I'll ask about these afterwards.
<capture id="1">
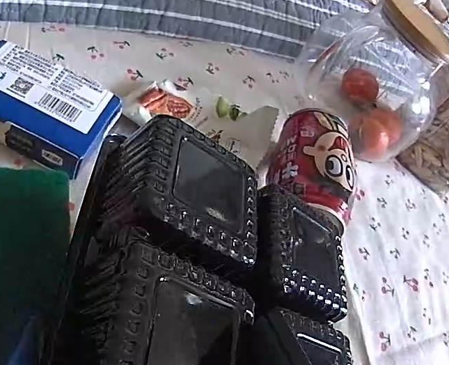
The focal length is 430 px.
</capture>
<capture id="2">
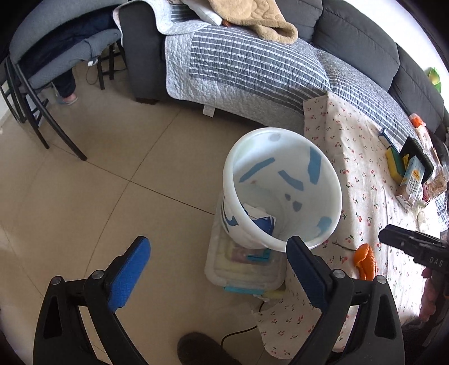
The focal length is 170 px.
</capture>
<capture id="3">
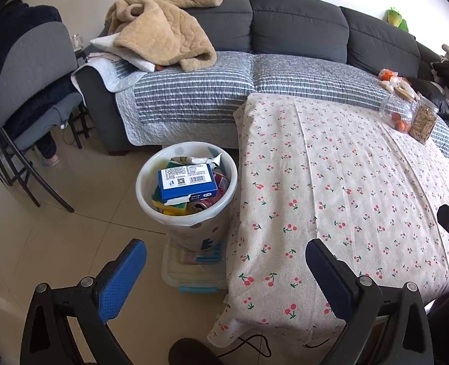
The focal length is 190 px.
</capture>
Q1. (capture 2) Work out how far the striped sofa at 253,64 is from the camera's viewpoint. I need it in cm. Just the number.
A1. 40.2

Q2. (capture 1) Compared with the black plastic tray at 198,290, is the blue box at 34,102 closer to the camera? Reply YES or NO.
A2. NO

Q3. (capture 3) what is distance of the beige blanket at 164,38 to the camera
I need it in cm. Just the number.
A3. 57.3

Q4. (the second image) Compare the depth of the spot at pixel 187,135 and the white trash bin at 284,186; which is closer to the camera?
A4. white trash bin at 284,186

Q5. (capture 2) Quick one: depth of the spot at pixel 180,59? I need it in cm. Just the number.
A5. 44.0

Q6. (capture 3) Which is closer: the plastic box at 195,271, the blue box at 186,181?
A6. blue box

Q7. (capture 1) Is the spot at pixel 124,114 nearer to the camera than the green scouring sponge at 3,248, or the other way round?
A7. green scouring sponge at 3,248

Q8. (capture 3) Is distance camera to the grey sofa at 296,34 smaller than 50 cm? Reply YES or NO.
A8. NO

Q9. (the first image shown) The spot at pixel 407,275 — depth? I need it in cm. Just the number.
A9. 32.3

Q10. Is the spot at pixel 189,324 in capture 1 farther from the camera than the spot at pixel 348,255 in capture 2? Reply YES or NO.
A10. NO

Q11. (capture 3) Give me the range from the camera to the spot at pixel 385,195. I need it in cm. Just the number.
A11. 26.4

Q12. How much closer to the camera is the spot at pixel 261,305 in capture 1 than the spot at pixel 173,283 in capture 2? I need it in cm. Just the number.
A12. 29.5

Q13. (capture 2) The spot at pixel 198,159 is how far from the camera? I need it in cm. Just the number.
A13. 58.5

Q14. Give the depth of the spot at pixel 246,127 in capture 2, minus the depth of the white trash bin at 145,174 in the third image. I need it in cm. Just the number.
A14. 32.6

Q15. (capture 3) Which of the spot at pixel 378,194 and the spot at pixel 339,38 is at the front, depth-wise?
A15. spot at pixel 378,194

